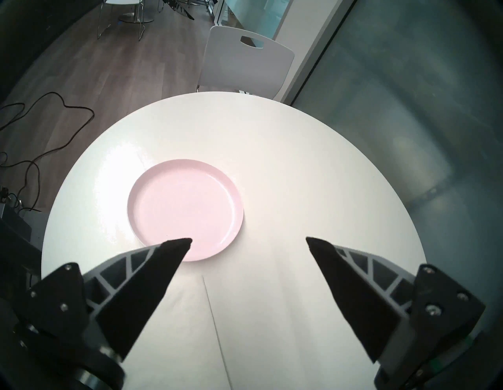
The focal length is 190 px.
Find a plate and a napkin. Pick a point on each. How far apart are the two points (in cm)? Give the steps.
Plate: at (184, 209), depth ≈ 32.3 cm
Napkin: at (188, 326), depth ≈ 23.2 cm
Gap in the image plane ≈ 15.2 cm
Depth gap = 32.3 − 23.2 = 9.1 cm
Distance = √(gap in the image plane² + depth gap²) = √(15.2² + 9.1²) = 17.7 cm
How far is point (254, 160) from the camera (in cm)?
44.7
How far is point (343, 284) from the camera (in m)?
0.08
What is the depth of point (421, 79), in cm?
56.6
